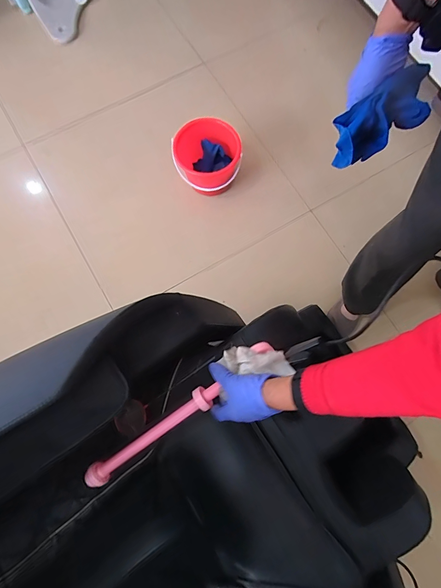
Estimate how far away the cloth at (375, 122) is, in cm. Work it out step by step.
Endpoints: (428, 64), (334, 167)
Actual span ≈ 23.1 cm
Span in the image = √((428 - 334)² + (167 - 64)²) = 139 px
Focal length ≈ 340 px
Distance = focal length × actual span / span in the image = 340 × 23.1 / 139 = 56.5 cm
